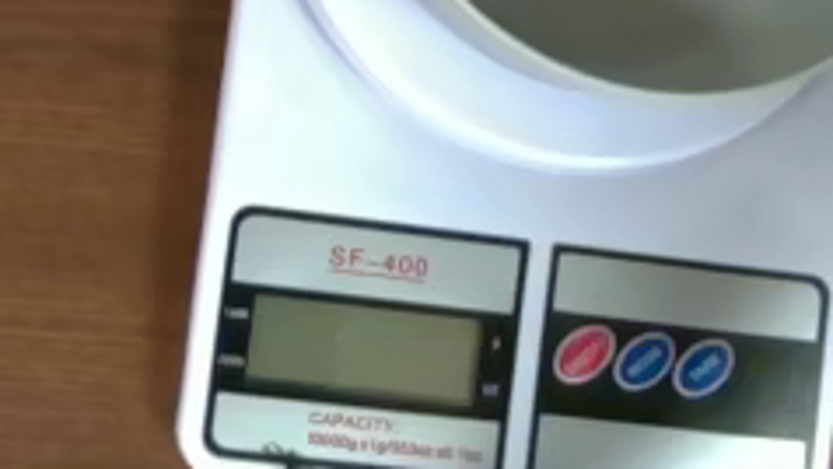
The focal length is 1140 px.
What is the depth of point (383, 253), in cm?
25.8
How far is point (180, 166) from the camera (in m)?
0.28
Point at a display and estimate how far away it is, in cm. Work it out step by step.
Location: (348, 348)
Endpoints: (250, 336), (472, 362)
Apparent size = sqrt((472 - 250)**2 + (362 - 336)**2) = 224 px
True size ~ 5.1 cm
Distance = focal length * true size / apparent size = 1140 * 5.1 / 224 = 26.0 cm
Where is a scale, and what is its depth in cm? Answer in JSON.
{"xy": [519, 309], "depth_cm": 26.1}
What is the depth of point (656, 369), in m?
0.26
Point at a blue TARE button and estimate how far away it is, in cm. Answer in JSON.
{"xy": [642, 362], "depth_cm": 26.3}
